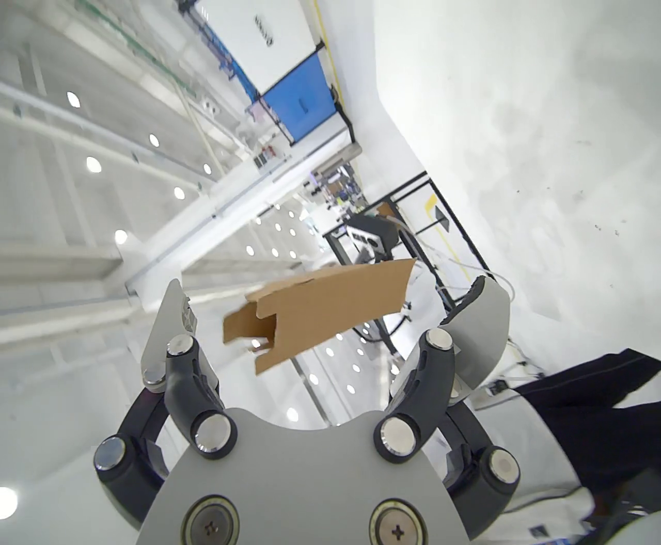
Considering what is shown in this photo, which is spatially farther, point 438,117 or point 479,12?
point 438,117

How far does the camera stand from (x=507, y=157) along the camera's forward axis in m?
0.301

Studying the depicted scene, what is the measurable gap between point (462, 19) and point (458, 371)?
0.349m

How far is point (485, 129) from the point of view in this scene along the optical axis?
308 millimetres

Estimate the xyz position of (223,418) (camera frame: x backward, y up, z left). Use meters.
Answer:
(-0.060, -0.037, 0.022)

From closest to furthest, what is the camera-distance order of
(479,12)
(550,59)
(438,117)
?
(550,59)
(479,12)
(438,117)

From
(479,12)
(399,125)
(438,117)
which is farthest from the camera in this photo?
(399,125)

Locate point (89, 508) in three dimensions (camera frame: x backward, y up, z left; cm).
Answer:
(-233.4, -253.5, 231.3)

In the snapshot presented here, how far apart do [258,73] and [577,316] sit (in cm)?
362.7

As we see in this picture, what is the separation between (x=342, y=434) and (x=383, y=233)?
0.270 m

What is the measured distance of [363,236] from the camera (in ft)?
1.096

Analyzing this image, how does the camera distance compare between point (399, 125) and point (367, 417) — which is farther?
point (399, 125)

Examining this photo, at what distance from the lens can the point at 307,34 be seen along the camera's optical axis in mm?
2683

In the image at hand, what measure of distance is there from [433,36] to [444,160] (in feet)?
0.760

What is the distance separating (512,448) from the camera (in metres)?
0.584

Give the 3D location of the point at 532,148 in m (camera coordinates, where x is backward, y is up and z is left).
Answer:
(-0.252, 0.130, -0.245)

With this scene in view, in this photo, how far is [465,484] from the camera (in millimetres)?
60

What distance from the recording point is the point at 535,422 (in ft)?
1.912

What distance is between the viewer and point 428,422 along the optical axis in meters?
0.063

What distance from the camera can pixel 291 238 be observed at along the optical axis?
649.5 centimetres

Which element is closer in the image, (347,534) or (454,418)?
(347,534)

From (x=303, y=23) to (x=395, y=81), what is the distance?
3.105 meters
